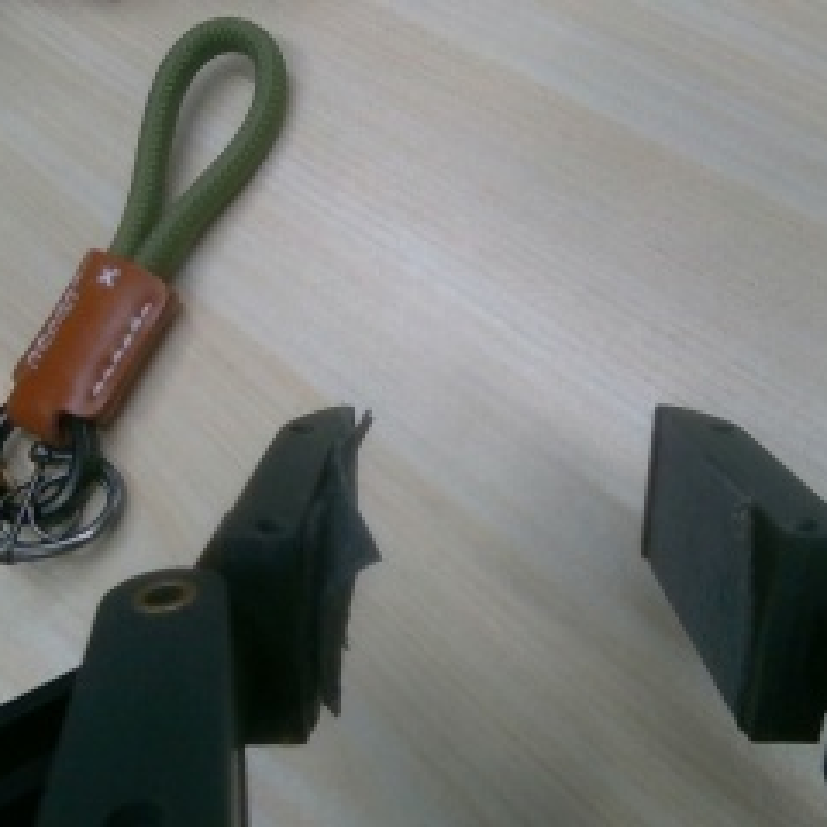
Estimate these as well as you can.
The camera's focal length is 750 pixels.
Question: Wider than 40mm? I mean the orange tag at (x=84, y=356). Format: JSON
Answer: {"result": false}

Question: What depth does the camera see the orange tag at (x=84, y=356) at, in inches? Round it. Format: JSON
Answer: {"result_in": 6}

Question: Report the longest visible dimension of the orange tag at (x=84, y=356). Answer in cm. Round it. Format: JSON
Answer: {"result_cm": 4}

